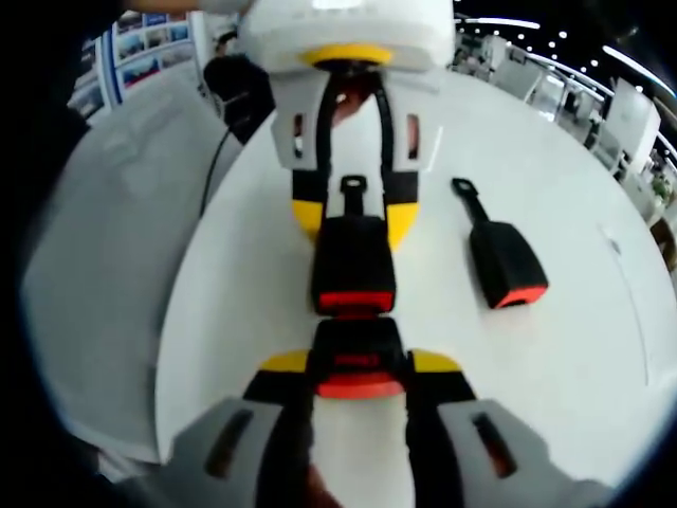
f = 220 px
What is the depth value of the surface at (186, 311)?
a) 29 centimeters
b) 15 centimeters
b)
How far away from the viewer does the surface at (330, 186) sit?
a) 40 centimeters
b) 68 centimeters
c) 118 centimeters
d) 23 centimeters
d)
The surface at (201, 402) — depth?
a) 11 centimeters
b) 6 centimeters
a)
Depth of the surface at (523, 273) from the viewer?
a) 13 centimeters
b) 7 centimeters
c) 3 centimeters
a)
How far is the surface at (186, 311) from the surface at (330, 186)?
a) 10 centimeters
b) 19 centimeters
b)
